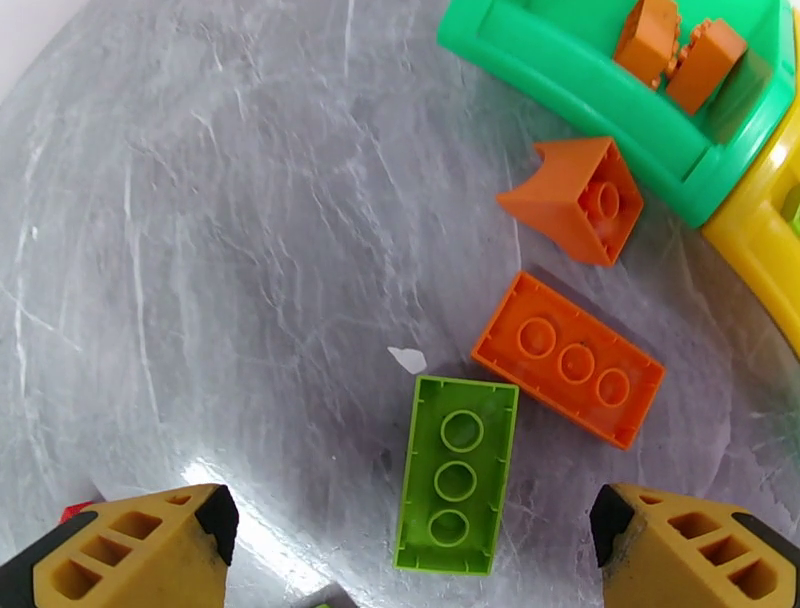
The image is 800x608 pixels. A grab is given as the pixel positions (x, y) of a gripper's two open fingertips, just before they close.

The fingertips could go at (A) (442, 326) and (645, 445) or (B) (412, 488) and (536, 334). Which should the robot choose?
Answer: A

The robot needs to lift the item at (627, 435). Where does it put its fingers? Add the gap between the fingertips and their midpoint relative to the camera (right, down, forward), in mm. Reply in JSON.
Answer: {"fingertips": [[404, 342], [543, 476]], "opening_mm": 66, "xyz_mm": [22, 35, 133]}

